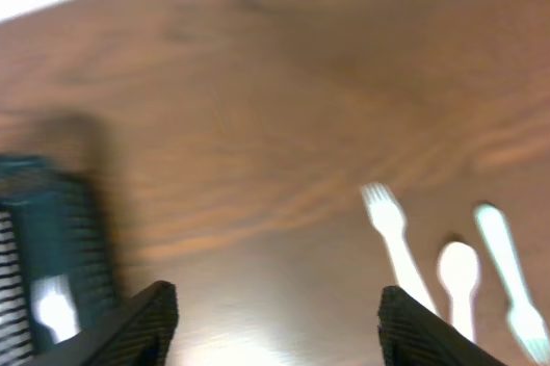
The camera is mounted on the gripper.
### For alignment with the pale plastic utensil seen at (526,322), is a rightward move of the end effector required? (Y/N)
Y.

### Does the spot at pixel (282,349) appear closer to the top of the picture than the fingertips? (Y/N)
N.

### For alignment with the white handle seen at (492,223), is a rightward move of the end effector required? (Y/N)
Y.

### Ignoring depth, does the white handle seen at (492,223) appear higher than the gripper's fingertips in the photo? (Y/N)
Y.

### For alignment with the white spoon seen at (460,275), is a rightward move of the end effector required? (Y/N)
Y.

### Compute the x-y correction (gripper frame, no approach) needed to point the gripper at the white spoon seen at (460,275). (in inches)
Right by 7.5 inches, down by 6.3 inches.

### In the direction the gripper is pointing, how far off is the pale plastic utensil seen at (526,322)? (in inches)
7.1 inches.

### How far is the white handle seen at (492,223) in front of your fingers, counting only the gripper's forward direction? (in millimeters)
232 millimeters.

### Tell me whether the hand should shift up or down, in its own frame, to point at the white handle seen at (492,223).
Down.

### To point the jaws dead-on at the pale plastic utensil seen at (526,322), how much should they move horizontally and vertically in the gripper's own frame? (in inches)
Right by 10.0 inches, down by 7.7 inches.

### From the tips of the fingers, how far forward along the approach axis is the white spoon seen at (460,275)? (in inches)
8.2 inches.

